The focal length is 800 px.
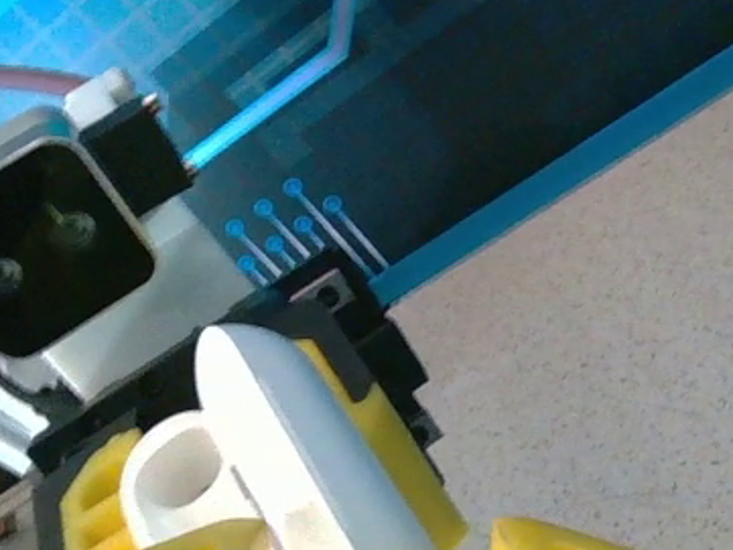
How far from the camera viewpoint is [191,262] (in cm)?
19.9

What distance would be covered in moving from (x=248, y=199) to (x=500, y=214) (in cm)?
24.3

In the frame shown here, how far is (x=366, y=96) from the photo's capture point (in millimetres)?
719

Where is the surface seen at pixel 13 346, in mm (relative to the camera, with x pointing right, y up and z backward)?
(-77, -15, -173)

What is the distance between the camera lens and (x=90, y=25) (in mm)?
660

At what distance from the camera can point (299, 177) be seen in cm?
75.9

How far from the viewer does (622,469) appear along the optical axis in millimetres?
498

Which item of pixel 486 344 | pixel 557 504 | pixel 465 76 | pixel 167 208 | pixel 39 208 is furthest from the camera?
pixel 465 76

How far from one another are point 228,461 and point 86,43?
0.625 metres

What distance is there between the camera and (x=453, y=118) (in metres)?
0.739

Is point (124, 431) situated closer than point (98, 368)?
Yes

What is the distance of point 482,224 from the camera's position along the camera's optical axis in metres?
0.771

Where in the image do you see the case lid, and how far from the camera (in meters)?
(323, 498), 0.099 meters

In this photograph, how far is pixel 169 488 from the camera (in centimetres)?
13.3

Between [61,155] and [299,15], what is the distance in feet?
1.806

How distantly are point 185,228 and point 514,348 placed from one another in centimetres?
46.4

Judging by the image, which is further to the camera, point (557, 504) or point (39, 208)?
point (557, 504)

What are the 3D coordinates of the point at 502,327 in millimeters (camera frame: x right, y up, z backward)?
(111, -43, -651)
